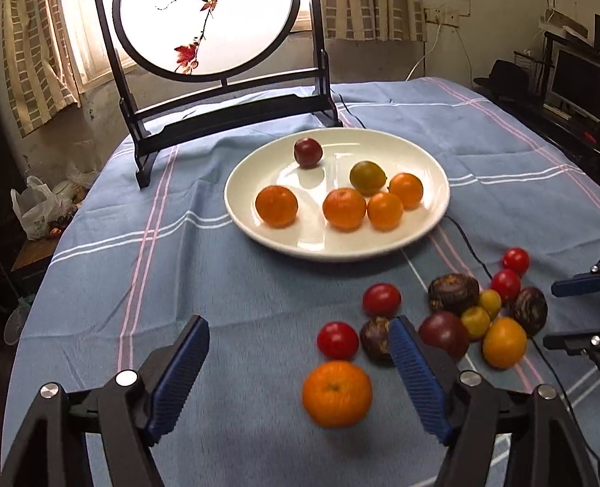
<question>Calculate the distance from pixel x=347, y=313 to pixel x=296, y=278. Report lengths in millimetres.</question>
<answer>roughly 58 mm</answer>
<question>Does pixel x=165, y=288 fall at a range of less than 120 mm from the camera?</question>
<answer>nope</answer>
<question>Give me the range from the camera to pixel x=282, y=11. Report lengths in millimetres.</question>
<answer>roughly 362 mm</answer>
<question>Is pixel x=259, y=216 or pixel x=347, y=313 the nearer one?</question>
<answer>pixel x=347, y=313</answer>
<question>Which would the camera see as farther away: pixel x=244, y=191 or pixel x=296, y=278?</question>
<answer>pixel x=244, y=191</answer>
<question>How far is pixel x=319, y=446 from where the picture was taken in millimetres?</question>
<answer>roughly 156 mm</answer>
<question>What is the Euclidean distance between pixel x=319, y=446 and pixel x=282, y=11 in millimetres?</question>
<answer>roughly 553 mm</answer>
